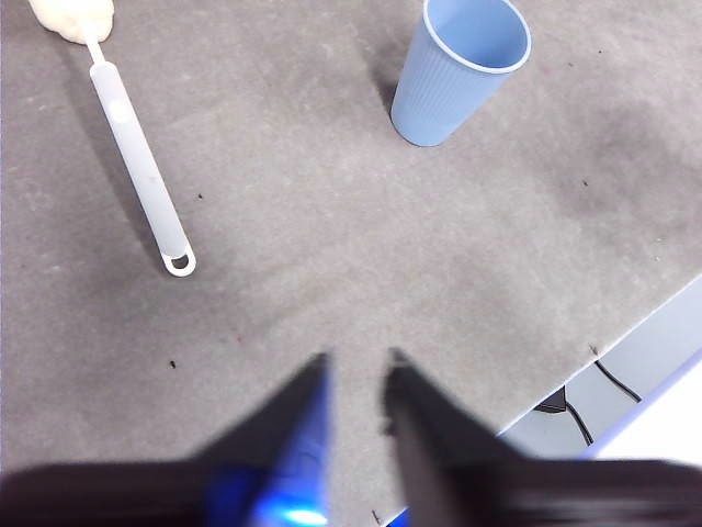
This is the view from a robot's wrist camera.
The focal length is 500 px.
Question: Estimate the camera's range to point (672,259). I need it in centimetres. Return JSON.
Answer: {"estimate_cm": 46.4}

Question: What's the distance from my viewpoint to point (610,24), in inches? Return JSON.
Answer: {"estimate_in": 22.8}

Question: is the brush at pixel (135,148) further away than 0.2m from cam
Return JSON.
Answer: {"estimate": true}

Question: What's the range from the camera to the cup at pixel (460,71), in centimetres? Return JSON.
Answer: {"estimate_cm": 34.1}

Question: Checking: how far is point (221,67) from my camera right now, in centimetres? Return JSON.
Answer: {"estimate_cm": 40.9}

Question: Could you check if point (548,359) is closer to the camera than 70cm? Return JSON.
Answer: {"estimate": true}

